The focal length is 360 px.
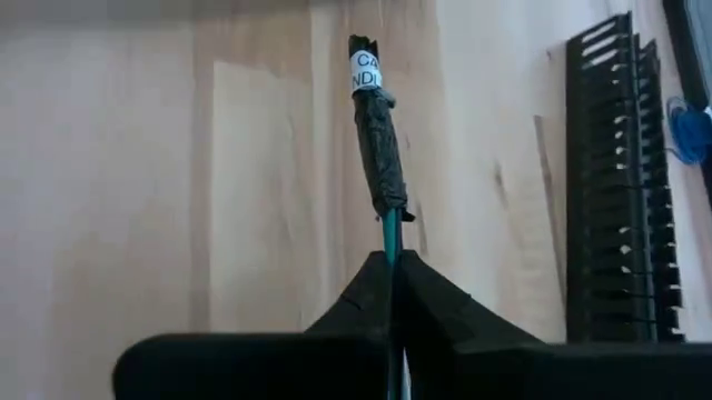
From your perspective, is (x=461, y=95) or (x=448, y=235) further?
(x=461, y=95)

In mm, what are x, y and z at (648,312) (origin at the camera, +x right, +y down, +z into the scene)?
(168, 64, 205)

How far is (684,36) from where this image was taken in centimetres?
47.0

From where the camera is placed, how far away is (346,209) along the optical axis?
162 millimetres

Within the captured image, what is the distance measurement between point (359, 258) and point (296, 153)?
0.05 meters

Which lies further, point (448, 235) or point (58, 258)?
point (448, 235)

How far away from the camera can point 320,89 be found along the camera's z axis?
0.545 ft

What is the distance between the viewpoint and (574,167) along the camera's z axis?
0.872 ft

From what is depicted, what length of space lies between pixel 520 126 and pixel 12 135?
0.855 feet

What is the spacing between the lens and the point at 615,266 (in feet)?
0.73

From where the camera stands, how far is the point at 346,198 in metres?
0.16

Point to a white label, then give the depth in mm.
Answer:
(365, 72), 120 mm

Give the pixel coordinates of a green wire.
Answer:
(392,232)

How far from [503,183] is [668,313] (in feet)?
0.42

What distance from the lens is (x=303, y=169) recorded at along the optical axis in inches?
6.08

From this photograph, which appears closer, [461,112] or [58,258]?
[58,258]

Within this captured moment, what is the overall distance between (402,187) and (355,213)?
0.185ft

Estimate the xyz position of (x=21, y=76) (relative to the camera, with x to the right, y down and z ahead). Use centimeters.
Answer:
(-10.2, -3.8, 10.9)

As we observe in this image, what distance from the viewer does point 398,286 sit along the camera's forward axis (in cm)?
8.7
